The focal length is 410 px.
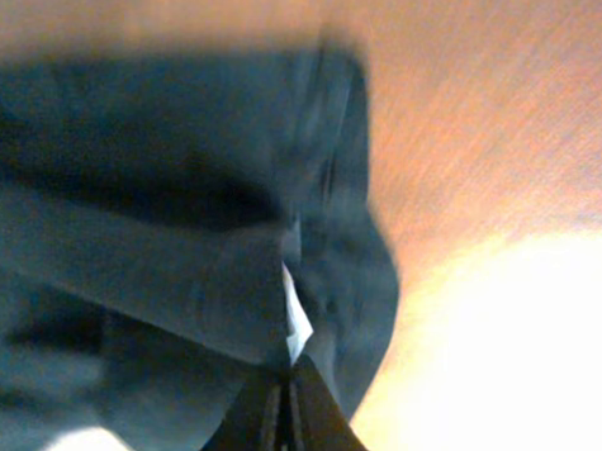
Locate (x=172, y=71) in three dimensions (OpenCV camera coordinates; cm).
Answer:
(-8.0, -9.6, 25.1)

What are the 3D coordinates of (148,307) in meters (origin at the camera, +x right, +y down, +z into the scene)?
(-0.093, 0.050, 0.248)

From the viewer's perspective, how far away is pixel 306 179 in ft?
0.78

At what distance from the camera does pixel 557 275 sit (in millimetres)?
218

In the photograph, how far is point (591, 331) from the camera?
217 millimetres

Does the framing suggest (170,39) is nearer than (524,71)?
No

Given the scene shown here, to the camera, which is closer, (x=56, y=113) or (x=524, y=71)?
(x=524, y=71)

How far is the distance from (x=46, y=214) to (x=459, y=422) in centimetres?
28.3

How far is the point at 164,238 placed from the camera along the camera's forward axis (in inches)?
9.87

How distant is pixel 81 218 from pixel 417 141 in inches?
8.39

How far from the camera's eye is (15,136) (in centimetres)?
27.4

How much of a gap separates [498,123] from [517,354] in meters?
0.12

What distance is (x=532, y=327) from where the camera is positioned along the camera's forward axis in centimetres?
22.1

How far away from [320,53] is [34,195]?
21.0 cm

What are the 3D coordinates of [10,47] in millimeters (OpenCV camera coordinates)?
(-201, -123, 272)

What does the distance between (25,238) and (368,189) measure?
0.22m

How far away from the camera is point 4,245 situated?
0.27 m

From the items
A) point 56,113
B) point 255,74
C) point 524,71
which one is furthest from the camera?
point 56,113

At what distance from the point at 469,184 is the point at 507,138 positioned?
30mm

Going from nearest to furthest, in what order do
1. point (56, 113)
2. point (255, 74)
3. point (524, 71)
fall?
point (524, 71) < point (255, 74) < point (56, 113)

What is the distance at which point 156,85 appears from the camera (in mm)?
254

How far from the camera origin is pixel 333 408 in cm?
6.7

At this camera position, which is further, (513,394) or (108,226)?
(108,226)
